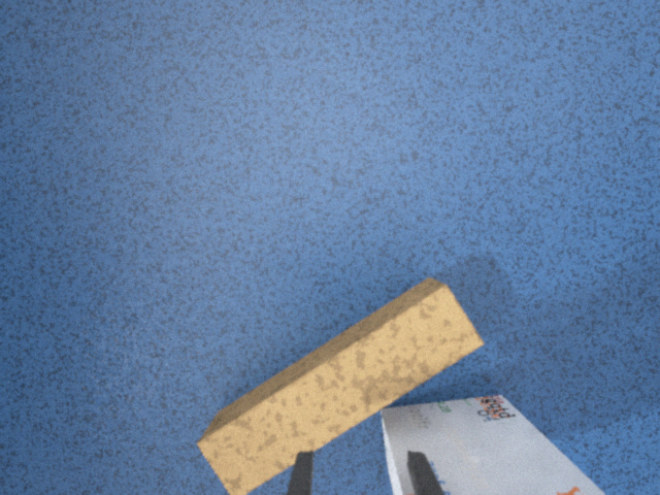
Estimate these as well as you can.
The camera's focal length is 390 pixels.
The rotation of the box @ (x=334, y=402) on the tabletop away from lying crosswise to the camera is 33°.
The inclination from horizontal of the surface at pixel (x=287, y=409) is 0°.
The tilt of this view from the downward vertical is 2°.
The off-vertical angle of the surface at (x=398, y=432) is 0°.
